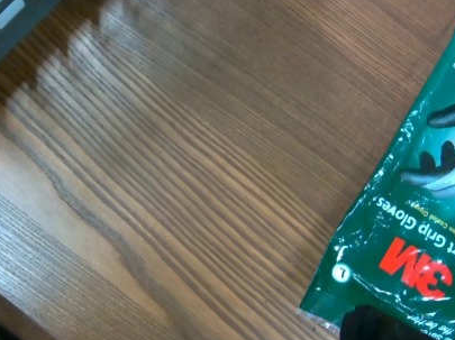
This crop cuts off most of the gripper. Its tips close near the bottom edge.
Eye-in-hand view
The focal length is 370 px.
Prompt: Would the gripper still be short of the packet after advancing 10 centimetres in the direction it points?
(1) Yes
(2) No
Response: (1) Yes

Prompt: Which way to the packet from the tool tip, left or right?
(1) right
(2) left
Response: (1) right

